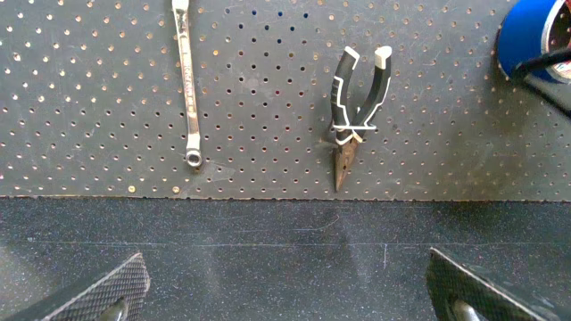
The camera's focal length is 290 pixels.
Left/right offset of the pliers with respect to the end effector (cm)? right by 6.0 cm
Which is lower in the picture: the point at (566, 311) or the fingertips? the point at (566, 311)
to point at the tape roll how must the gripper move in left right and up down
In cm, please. right by 22.7 cm and up by 5.9 cm
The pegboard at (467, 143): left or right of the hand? right
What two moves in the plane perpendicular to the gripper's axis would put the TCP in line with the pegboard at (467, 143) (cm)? right by 20.9 cm and down by 6.1 cm
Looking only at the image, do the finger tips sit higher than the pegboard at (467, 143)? no
